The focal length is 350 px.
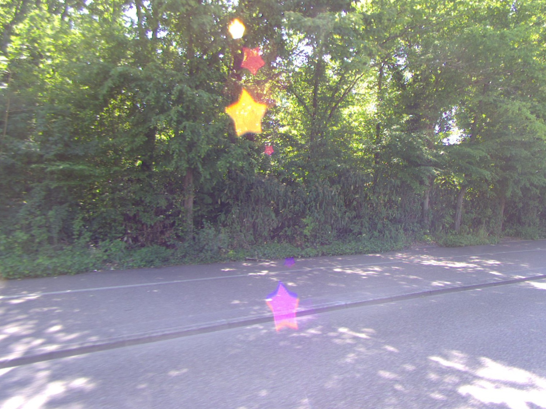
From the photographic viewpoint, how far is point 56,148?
8.34 metres

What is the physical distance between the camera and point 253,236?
1082 centimetres

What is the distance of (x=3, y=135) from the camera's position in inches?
333

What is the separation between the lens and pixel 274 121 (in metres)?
12.1

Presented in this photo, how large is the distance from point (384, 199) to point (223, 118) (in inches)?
352

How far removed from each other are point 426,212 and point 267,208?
7.54 meters

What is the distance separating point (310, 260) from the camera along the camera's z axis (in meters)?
8.81

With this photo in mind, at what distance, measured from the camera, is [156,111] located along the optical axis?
25.3ft

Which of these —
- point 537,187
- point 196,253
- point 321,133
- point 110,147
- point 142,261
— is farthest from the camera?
point 537,187

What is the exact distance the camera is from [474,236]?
1411 cm

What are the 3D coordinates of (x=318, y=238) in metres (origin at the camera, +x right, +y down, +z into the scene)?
(1.48, 1.07, 11.53)

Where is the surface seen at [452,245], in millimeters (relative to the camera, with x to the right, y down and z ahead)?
(6400, 1397, 12511)

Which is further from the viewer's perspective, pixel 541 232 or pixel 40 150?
pixel 541 232

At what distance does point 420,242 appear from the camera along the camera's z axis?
12866 mm

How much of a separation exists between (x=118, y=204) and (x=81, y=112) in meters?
2.34

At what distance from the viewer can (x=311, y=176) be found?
12.3 meters

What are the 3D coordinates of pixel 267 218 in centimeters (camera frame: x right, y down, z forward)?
(-18, 43, 1154)

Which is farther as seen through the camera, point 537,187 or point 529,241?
point 537,187

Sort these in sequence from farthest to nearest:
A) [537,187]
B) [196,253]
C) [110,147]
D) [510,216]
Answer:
[510,216] > [537,187] > [110,147] > [196,253]

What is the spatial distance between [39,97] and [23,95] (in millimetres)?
856

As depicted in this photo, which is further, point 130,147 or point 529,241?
point 529,241

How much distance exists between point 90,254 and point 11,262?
1372mm

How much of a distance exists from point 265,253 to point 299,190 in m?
2.74
